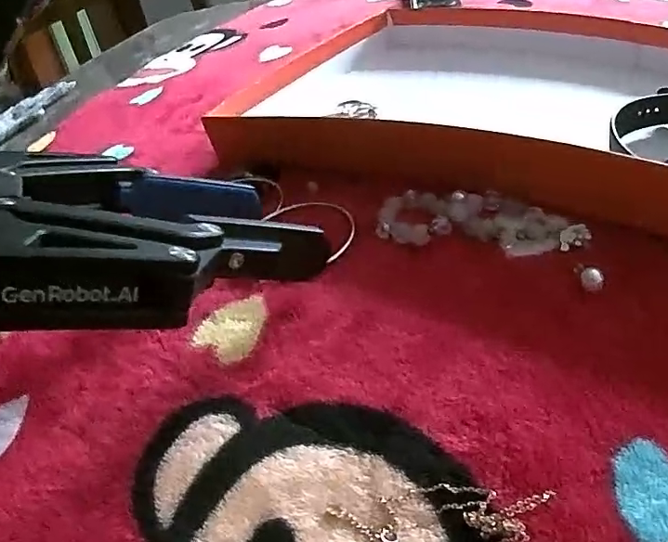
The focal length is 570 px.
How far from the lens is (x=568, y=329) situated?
0.530ft

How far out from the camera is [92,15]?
311.7 cm

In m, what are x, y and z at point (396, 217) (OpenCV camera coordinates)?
(0.024, -0.021, 0.224)

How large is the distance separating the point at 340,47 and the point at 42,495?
0.327m

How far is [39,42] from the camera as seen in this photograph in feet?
11.947

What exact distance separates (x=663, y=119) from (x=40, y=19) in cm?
273.1

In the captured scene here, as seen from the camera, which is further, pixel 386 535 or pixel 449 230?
pixel 449 230

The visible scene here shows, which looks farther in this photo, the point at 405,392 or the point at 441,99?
the point at 441,99

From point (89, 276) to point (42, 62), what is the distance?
4545mm

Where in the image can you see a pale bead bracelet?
[471, 221]

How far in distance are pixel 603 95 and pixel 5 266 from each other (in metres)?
0.289

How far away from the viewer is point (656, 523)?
108 millimetres

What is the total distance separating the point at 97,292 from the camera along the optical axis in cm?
12.5

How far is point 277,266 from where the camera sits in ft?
0.606

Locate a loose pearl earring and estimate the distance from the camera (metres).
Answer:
(588, 277), 0.171 metres

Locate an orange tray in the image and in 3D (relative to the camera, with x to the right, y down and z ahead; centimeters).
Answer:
[517,150], at (6.5, -4.7, 20.1)

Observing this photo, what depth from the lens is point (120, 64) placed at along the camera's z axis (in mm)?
675

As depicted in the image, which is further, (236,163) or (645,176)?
(236,163)

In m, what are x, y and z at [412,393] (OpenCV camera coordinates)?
(0.022, 0.035, 0.158)

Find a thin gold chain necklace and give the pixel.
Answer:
(480, 512)

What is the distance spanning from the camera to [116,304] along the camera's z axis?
12.8 cm
